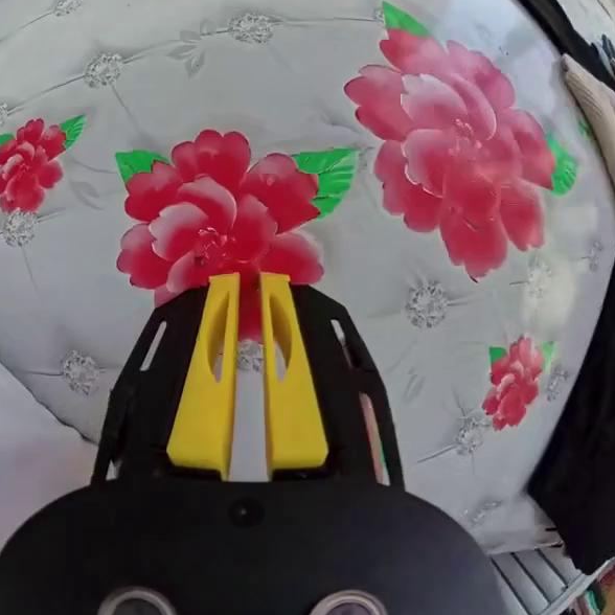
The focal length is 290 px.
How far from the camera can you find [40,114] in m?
0.159

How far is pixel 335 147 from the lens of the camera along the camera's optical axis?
8.54 inches

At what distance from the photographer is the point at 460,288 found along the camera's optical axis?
0.823 feet

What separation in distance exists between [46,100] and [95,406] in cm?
30.1

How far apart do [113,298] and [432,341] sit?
270 millimetres

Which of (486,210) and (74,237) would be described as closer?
(74,237)

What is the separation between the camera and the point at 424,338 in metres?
0.249

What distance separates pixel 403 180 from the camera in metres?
0.230

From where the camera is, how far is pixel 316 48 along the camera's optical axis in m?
0.204

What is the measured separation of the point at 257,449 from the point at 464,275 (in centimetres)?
23.1

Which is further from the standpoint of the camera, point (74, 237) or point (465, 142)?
point (465, 142)

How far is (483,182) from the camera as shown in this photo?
0.246 metres

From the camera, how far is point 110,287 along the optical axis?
0.640 ft

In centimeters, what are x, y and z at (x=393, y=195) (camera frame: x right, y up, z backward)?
(7.4, 9.0, -23.0)

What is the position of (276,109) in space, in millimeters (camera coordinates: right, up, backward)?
(-18, 160, -205)

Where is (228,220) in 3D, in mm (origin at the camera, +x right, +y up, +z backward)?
(-58, 66, -208)

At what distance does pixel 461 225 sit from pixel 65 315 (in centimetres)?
35.6

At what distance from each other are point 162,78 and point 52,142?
11.9cm

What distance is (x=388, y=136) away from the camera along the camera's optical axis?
0.735 feet

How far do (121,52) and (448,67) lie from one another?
1.073ft

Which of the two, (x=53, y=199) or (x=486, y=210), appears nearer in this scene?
(x=53, y=199)
